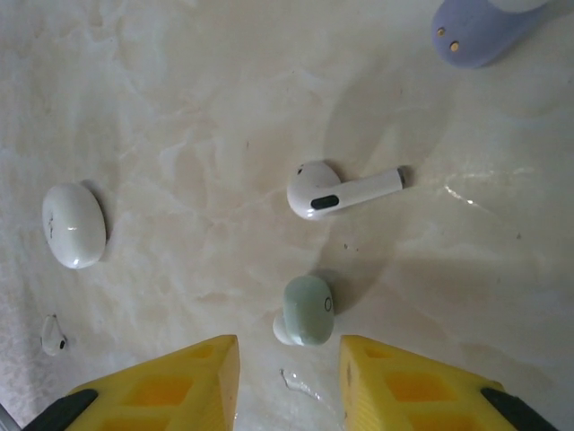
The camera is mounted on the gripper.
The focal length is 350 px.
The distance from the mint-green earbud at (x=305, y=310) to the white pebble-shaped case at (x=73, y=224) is 14.6 centimetres.
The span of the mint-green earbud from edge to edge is 1.5 centimetres.
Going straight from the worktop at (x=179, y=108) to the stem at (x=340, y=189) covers 8.6 centimetres.
